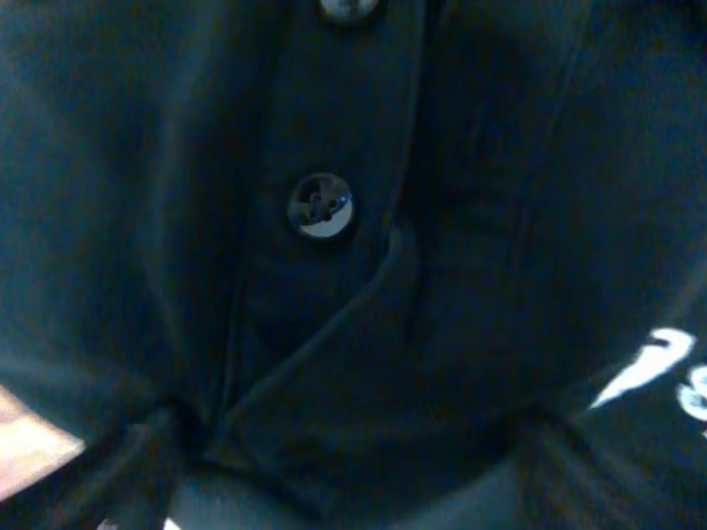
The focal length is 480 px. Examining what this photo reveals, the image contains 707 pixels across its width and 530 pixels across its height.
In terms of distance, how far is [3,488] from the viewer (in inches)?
6.95

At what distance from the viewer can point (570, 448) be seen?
0.240ft

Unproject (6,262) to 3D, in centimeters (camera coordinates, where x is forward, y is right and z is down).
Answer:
(10.1, -7.4, 0.0)

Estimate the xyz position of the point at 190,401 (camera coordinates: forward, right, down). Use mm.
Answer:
(99, -34, 28)

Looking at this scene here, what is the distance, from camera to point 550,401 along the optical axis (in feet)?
0.322

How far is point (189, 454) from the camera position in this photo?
9.8cm

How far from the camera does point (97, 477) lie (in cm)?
6.3

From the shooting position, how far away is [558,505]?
7.7 centimetres

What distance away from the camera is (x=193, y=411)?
9.9cm

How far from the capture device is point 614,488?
0.062 m

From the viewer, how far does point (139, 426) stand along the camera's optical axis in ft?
0.252

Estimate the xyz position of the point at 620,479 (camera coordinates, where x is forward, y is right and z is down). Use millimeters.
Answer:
(65, 36, 29)
